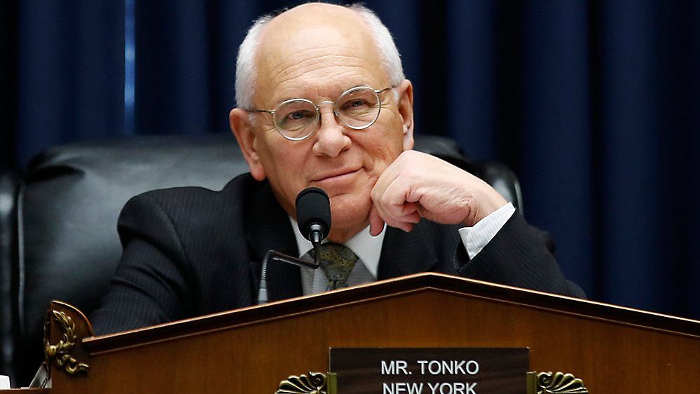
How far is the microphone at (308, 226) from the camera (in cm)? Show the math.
Opposite edges: (323, 190), (260, 304)
Physical size parallel to the image plane ≈ 13.0 cm
Size in the image = √((323 - 260)² + (304 - 190)²) = 130 px
Focal length ≈ 3720 px
Depth = focal length × physical size / size in the image = 3720 × 13.0 / 130 = 372.0 cm
